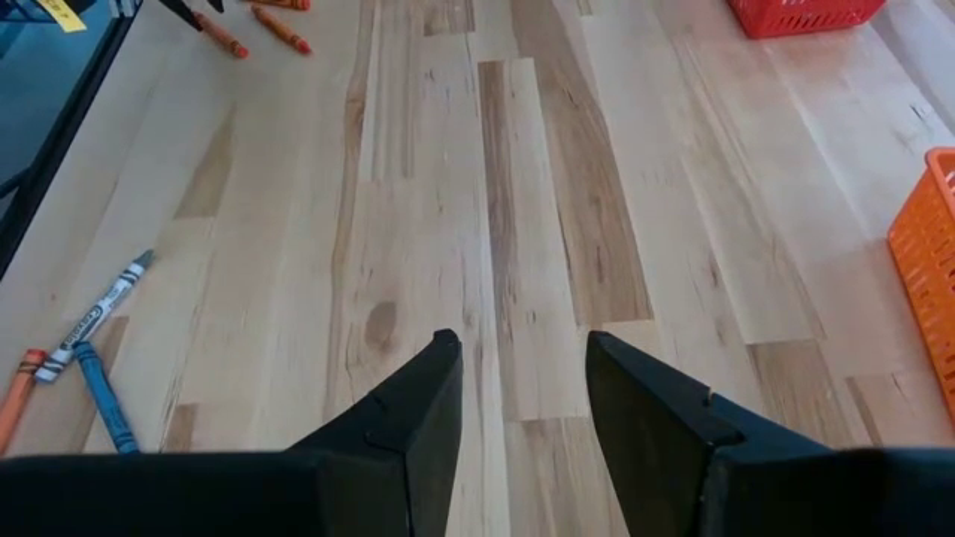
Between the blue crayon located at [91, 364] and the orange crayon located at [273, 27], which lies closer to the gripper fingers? The blue crayon
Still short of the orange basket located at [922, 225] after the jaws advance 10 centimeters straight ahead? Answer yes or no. Yes
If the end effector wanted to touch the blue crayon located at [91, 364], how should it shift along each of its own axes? Left: 23.4 centimeters, down: 9.0 centimeters, forward: 13.7 centimeters
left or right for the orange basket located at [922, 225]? Right
